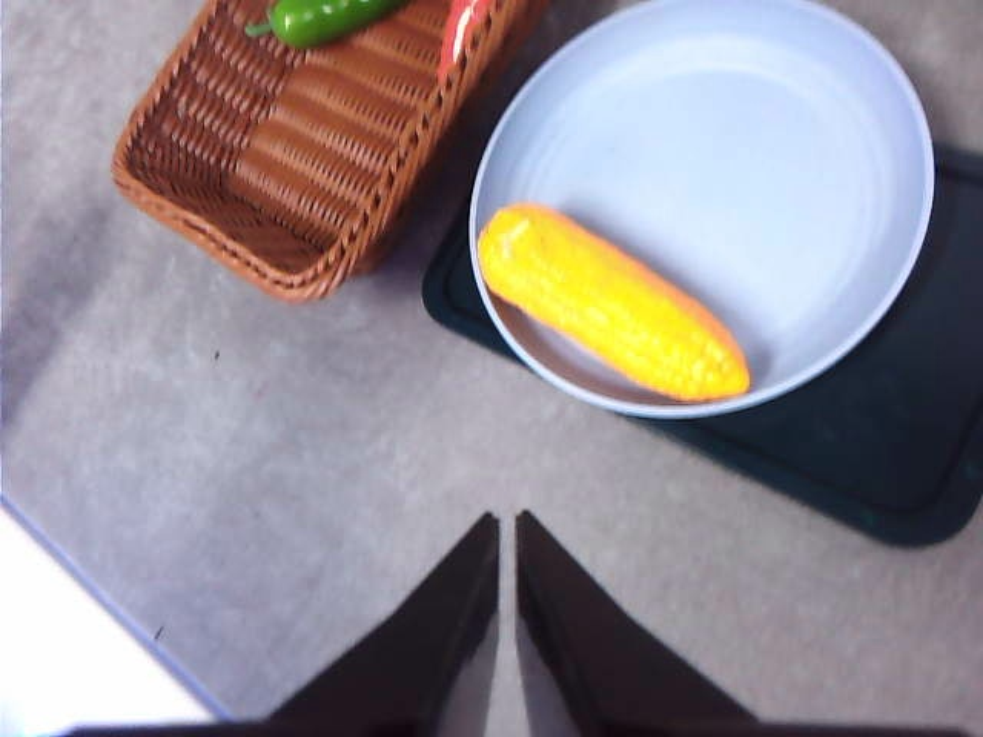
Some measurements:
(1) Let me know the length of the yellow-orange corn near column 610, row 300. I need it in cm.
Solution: 13.5
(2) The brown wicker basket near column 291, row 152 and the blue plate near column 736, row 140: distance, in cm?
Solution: 26.0
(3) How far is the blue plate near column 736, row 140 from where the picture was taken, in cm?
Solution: 33.0
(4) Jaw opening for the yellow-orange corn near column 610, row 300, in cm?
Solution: 4.4
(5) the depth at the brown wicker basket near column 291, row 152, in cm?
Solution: 42.6
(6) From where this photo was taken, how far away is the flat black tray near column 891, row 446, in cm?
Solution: 27.6
